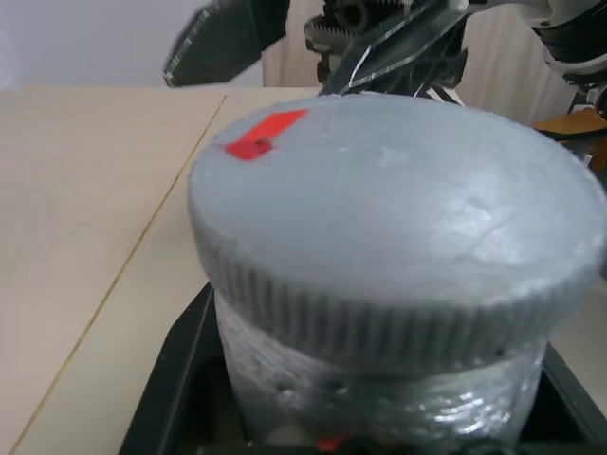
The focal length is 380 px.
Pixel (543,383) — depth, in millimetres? Maybe 63 millimetres.
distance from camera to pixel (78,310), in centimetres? That's 26.4 centimetres.
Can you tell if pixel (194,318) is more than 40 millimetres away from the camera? Yes
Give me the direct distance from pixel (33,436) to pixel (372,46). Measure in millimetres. Estimated: 252 millimetres.
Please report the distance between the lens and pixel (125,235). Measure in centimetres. Estimated at 32.7 centimetres.
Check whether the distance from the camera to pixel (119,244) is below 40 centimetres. Yes
